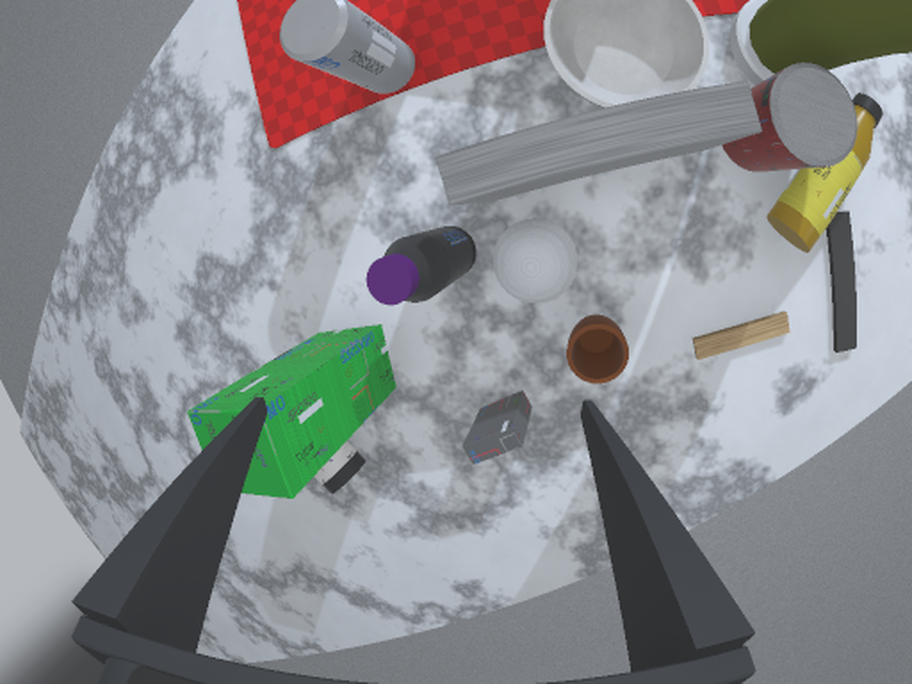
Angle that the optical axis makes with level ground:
66 degrees
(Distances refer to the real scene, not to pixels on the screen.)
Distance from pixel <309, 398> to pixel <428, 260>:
12.9 centimeters
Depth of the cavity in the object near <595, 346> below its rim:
4.9 centimeters
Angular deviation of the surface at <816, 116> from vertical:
90 degrees
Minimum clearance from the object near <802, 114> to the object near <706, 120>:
1.7 centimeters
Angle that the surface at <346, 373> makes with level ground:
90 degrees
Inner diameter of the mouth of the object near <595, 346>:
4.1 centimeters
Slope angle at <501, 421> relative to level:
89 degrees
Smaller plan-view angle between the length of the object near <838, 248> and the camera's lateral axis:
74 degrees
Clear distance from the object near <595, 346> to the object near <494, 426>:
6.1 centimeters
